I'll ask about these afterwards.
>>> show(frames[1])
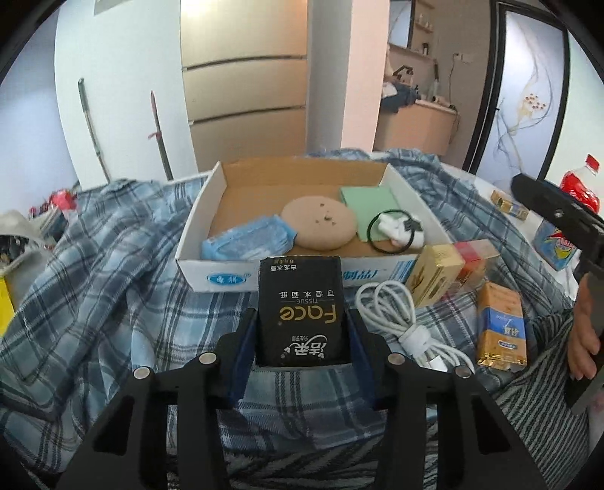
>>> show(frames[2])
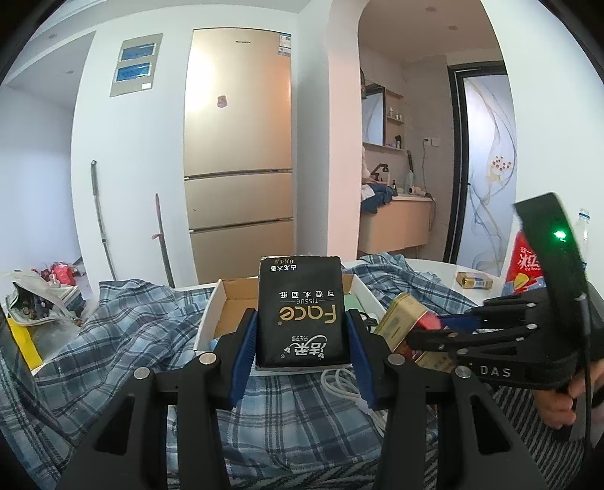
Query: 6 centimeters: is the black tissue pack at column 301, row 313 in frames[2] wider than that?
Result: no
